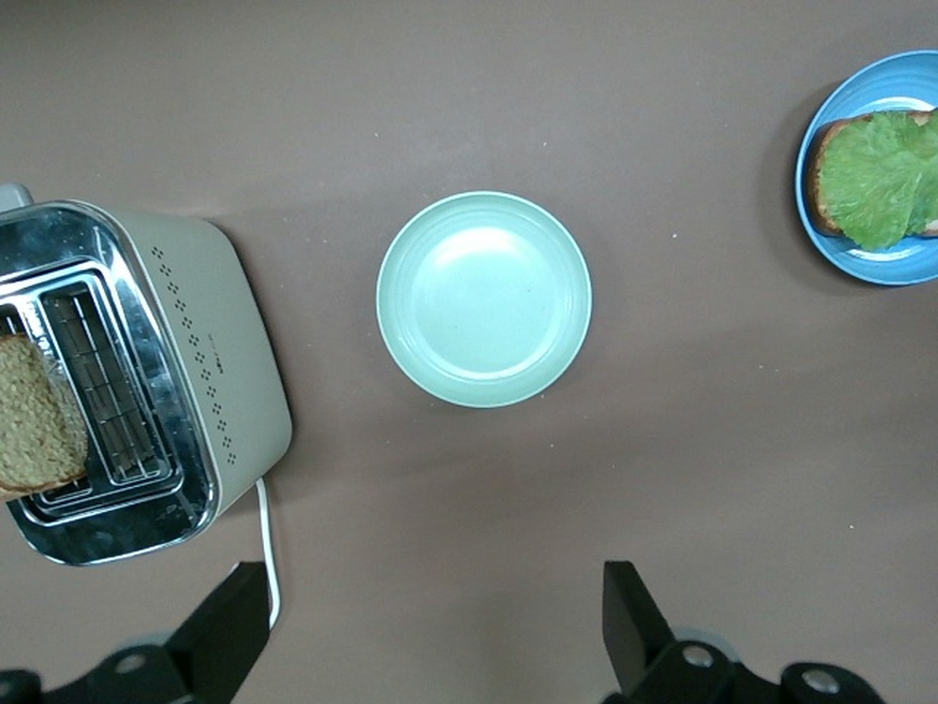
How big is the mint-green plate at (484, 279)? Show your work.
True span ≈ 19.8 cm
Edge pixels: (484, 192), (484, 407)
Apparent span = 407 - 192 = 215 px
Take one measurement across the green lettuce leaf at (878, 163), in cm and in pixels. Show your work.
True span ≈ 11.2 cm
Edge pixels: (878, 113), (878, 248)
Apparent span = 248 - 113 = 135 px
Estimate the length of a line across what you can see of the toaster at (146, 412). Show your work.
True span ≈ 24.0 cm
Edge pixels: (138, 213), (153, 549)
Apparent span = √((153 - 138)² + (549 - 213)²) = 336 px
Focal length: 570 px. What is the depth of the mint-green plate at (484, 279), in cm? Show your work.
Distance = focal length · true span / apparent span = 570 · 19.8 / 215 = 52.5 cm
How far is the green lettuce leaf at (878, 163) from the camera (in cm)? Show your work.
Distance = focal length · true span / apparent span = 570 · 11.2 / 135 = 47.3 cm
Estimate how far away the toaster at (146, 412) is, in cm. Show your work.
Distance = focal length · true span / apparent span = 570 · 24.0 / 336 = 40.7 cm
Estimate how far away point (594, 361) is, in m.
0.556
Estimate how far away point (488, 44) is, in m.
0.509
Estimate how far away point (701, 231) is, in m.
0.533
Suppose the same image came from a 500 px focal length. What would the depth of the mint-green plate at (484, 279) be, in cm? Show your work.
Distance = focal length · true span / apparent span = 500 · 19.8 / 215 = 46.0 cm
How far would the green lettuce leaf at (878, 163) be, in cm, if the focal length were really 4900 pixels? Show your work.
Distance = focal length · true span / apparent span = 4900 · 11.2 / 135 = 406.5 cm
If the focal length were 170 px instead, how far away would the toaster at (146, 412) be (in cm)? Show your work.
Distance = focal length · true span / apparent span = 170 · 24.0 / 336 = 12.1 cm
